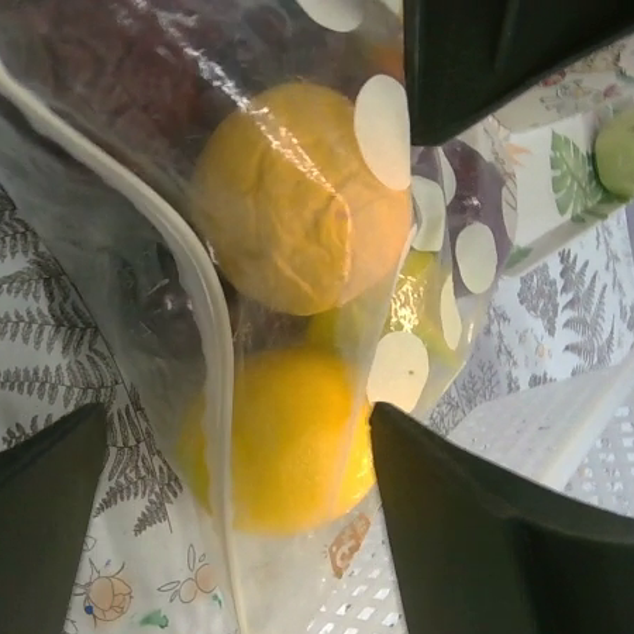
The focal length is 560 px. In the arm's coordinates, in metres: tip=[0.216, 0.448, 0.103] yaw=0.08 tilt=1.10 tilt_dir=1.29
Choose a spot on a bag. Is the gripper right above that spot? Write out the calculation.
Bag: pixel (286, 313)
Spot straight below the gripper: (115, 412)
Gap right in the picture ≈ 0.010 m
Gap up in the picture ≈ 0.027 m
Picture right, in the arm's axes = (cos(yaw), sin(yaw)) = (cos(0.08), sin(0.08)) = (0.997, 0.080)
Picture up, in the arm's axes = (-sin(yaw), cos(yaw)) = (-0.080, 0.997)
Move = gap right × picture right + gap up × picture up = 0.010 × (0.997, 0.080) + 0.027 × (-0.080, 0.997) = (0.008, 0.028) m
New position = tip + move = (0.216, 0.448) + (0.008, 0.028) = (0.224, 0.476) m
Length of the move = √(0.008² + 0.028²) = 0.029 m
Lined up (within 0.02 m)? 0.029 ≥ 0.02, so no
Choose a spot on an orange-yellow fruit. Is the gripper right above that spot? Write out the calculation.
Orange-yellow fruit: pixel (295, 217)
Spot straight below the gripper: (115, 412)
Gap right in the picture ≈ 0.003 m
Gap up in the picture ≈ 0.049 m
Picture right, in the arm's axes = (cos(yaw), sin(yaw)) = (cos(0.08), sin(0.08)) = (0.997, 0.080)
Picture up, in the arm's axes = (-sin(yaw), cos(yaw)) = (-0.080, 0.997)
Move = gap right × picture right + gap up × picture up = 0.003 × (0.997, 0.080) + 0.049 × (-0.080, 0.997) = (-0.001, 0.049) m
New position = tip + move = (0.216, 0.448) + (-0.001, 0.049) = (0.215, 0.497) m
Length of the move = √((-0.001)² + 0.049²) = 0.049 m
Lined up (within 0.02 m)? 0.049 ≥ 0.02, so no
